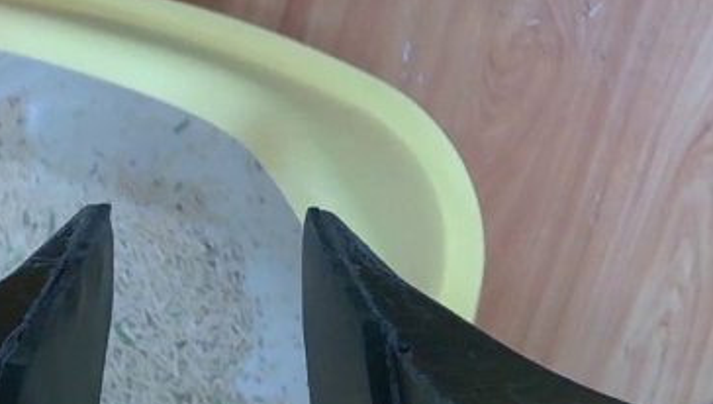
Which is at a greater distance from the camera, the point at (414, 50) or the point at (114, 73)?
point at (414, 50)
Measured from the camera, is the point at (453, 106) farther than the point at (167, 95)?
yes
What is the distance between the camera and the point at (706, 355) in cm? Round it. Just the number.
37
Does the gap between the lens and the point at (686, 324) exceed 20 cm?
yes
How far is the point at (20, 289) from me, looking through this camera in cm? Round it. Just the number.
10
